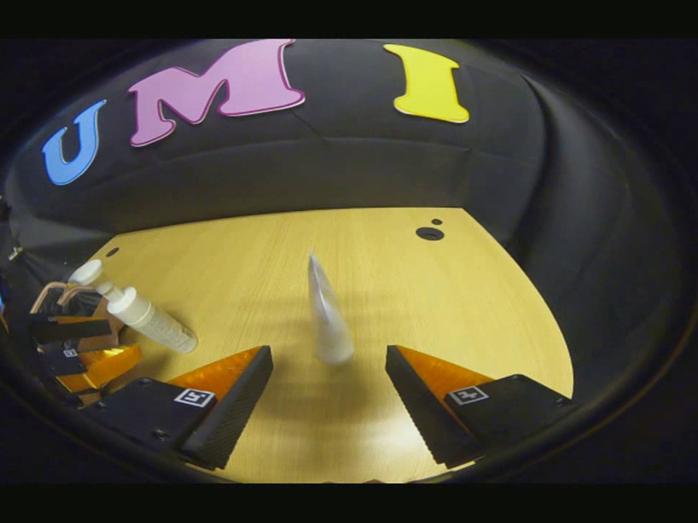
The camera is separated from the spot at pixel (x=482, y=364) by 0.185 m.
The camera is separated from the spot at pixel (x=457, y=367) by 0.100 m.
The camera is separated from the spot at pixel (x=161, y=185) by 0.345 m.
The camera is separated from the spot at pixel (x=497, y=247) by 0.375 m.
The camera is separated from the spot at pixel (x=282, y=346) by 0.210 m.
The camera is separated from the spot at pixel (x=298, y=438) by 0.125 m.
